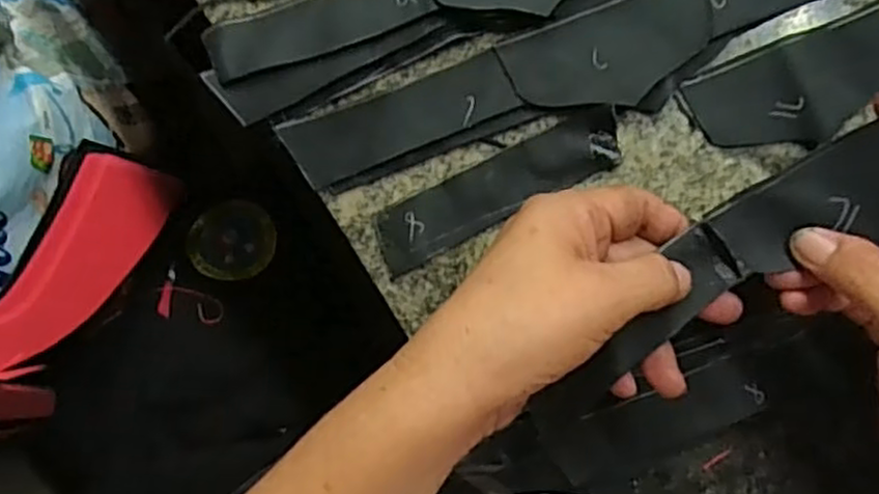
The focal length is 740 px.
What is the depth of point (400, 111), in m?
0.33
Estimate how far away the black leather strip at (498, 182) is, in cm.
33.5
